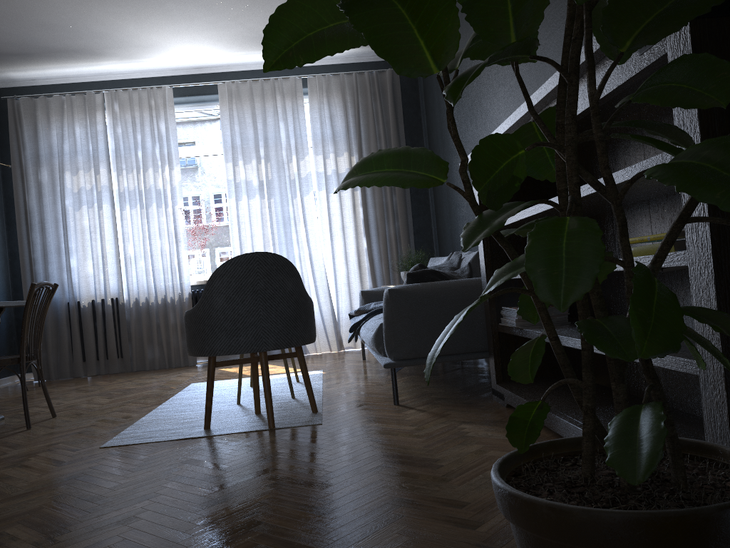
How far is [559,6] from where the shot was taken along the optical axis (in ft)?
9.49

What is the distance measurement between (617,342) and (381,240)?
5.55m

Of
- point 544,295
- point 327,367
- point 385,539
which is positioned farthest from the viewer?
point 327,367

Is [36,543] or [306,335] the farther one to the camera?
[306,335]

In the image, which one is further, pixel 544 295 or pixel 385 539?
pixel 385 539

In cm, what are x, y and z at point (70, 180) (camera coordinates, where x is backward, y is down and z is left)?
(-623, -102, 290)

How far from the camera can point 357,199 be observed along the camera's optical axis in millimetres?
6334

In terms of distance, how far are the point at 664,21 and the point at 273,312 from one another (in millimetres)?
2332

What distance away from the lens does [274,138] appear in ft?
20.8

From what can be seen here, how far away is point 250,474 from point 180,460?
43 centimetres

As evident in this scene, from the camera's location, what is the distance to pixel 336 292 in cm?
631

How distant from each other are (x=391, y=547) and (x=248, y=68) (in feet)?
19.4

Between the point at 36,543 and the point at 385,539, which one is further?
the point at 36,543

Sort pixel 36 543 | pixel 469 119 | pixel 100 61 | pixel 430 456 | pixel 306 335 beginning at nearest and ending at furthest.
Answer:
pixel 36 543
pixel 430 456
pixel 306 335
pixel 469 119
pixel 100 61

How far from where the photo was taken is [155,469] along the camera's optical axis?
2358 mm

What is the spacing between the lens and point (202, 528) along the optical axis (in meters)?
1.70

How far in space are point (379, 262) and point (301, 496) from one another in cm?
460

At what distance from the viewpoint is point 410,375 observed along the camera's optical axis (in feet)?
13.7

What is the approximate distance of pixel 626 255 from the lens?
87 centimetres

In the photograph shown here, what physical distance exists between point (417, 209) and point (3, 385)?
435 cm

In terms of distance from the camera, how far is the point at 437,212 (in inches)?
247

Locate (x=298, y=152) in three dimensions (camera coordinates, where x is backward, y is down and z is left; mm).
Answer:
(-6296, -1311, 664)

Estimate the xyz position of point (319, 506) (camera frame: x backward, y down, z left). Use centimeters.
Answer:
(-178, 63, 13)
